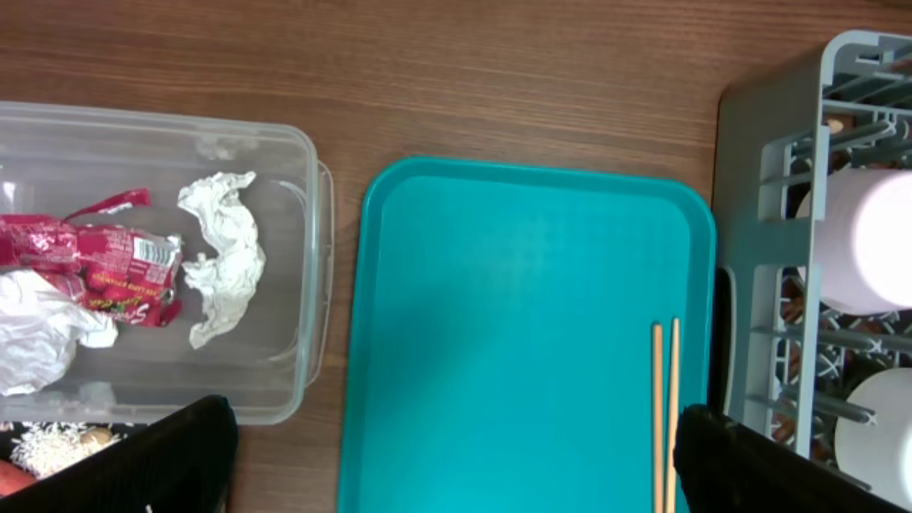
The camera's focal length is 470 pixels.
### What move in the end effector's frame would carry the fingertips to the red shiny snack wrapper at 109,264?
Left 265 mm, down 86 mm, forward 240 mm

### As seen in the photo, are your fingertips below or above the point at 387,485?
Above

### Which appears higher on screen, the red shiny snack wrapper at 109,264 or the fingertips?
The red shiny snack wrapper at 109,264

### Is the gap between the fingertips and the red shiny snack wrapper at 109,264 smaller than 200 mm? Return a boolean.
False

